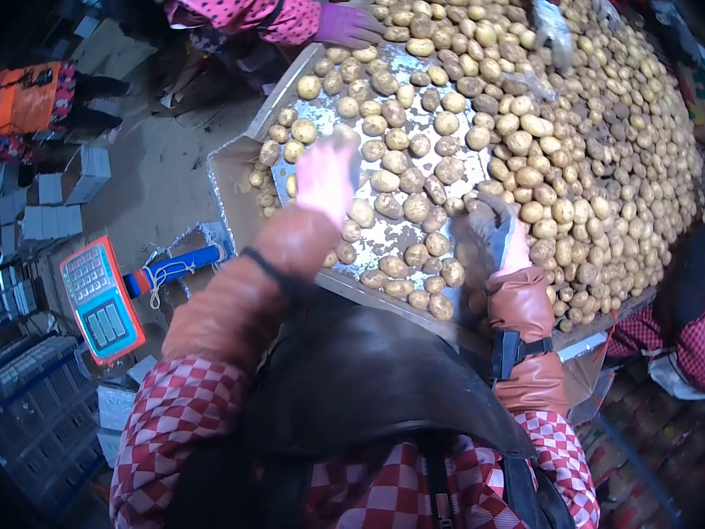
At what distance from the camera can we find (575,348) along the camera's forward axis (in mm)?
509

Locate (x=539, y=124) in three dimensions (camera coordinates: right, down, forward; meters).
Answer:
(0.350, -0.266, 0.370)

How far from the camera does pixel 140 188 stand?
56.68 inches

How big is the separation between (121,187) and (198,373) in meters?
2.220

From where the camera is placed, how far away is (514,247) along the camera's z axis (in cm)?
34.5

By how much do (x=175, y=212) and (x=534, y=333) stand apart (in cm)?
183.5

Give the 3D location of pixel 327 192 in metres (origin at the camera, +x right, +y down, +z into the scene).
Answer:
(-0.036, -0.102, 0.375)

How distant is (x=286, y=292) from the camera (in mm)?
342

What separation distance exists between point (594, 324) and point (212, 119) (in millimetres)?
1920

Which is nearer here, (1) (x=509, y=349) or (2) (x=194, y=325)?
(2) (x=194, y=325)

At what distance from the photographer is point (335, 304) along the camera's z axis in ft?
1.646

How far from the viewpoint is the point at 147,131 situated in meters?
1.345

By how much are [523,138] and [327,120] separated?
38.0 centimetres

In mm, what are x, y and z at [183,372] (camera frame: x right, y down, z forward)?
(-156, 98, 198)

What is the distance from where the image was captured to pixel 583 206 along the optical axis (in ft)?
1.269

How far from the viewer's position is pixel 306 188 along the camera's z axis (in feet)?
1.261

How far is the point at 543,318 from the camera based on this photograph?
0.988 feet

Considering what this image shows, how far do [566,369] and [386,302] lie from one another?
2.591ft

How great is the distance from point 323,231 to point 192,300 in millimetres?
195
